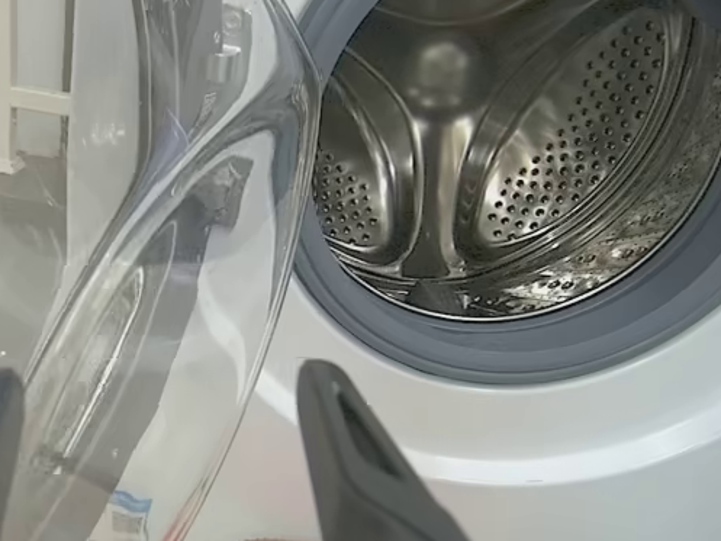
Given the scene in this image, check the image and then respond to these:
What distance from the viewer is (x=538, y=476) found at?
1.825ft

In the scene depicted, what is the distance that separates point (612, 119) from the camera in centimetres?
74.6

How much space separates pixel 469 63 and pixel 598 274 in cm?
28.2

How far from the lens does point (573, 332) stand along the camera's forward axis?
0.532 m

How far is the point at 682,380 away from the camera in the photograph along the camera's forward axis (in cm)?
54.1

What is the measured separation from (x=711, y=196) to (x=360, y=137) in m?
0.339

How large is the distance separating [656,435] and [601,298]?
0.105 metres

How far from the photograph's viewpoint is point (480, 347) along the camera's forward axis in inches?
21.20

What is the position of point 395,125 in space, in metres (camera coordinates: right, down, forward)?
(0.032, -0.147, 0.762)

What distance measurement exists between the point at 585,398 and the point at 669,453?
6.3 centimetres

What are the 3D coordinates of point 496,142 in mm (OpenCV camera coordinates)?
(130, -127, 772)

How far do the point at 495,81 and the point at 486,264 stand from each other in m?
0.191

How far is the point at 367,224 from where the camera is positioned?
0.796 meters

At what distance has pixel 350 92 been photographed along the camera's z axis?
723 millimetres

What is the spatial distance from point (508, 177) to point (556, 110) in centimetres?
7.8

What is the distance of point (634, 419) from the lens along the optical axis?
55.2 cm

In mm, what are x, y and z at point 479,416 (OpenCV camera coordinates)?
(80, 104, 548)

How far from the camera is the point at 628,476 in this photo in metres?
0.553
